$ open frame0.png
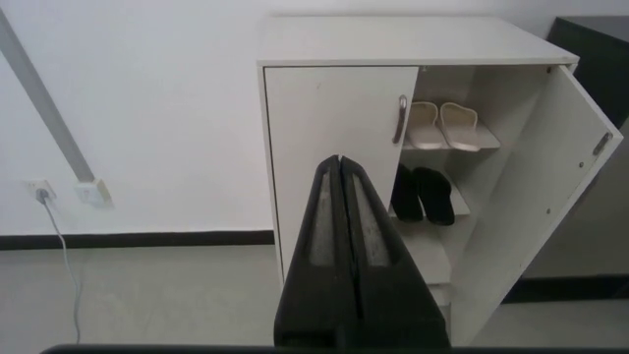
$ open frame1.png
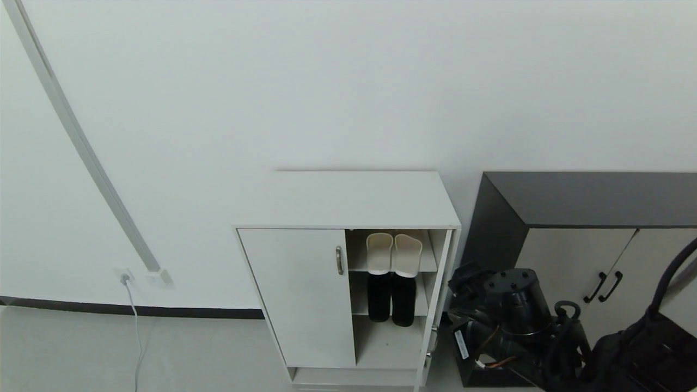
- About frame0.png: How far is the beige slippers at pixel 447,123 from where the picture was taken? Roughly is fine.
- 70 cm
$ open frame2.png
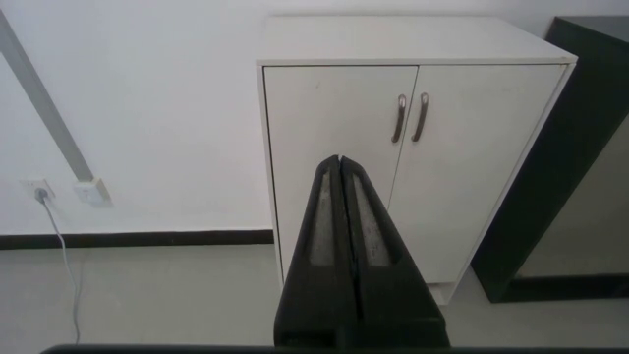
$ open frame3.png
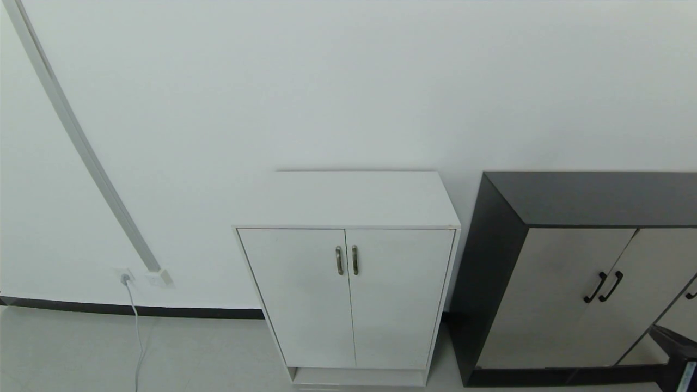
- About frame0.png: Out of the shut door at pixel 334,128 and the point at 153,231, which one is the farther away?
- the point at 153,231
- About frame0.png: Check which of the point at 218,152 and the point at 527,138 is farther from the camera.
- the point at 218,152
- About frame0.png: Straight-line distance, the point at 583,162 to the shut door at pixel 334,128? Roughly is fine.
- 41 cm
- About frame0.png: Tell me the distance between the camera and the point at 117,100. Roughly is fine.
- 78 cm
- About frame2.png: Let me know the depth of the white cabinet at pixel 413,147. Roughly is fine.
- 59 cm
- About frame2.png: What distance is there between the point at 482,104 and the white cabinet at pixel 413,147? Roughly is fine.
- 13 cm
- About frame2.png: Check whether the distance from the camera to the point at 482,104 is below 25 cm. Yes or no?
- no
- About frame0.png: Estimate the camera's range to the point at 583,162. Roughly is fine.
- 52 cm
